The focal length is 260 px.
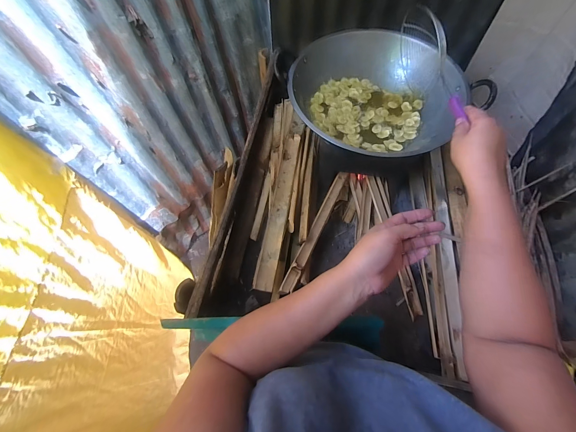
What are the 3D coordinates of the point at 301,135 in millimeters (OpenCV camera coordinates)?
(42, -249, 814)

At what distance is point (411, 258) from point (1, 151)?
0.815 metres

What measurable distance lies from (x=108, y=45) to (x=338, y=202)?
698 millimetres

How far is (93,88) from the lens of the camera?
0.643m

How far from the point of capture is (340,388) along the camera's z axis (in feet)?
1.025

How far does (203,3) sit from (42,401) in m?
1.148

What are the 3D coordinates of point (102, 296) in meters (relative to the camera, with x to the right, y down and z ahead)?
(-0.622, 0.270, 0.886)

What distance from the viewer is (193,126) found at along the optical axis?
3.212 feet

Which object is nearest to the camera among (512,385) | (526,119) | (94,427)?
(512,385)

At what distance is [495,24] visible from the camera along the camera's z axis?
2.477ft

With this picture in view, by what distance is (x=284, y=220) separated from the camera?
2.282ft

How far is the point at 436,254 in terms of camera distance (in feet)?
2.225

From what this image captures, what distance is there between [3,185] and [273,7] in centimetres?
86.8

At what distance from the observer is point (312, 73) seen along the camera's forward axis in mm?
688

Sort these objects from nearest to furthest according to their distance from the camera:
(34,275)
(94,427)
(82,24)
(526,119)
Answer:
(82,24)
(34,275)
(526,119)
(94,427)

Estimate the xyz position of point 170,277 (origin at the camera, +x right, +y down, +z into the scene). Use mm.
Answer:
(-570, 297, 1276)

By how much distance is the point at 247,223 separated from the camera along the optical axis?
0.741 meters

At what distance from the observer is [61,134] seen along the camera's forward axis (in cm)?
65.0

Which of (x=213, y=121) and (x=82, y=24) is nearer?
(x=82, y=24)

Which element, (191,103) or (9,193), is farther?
(191,103)

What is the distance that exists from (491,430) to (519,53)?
98.2 centimetres

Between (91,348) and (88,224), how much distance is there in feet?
1.335

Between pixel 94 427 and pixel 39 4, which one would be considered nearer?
pixel 39 4
